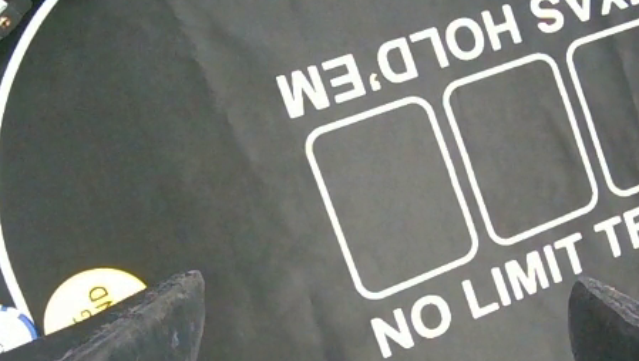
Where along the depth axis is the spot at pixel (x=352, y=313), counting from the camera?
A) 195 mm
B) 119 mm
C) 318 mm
C

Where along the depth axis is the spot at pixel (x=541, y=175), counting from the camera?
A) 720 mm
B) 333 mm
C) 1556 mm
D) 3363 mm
B

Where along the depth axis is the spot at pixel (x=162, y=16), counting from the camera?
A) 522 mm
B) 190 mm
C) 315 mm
C

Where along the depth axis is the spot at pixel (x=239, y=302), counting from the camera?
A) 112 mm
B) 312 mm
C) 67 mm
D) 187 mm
B

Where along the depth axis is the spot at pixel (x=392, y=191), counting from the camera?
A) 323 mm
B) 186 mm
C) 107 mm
A

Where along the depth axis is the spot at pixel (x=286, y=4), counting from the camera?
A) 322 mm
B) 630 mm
A

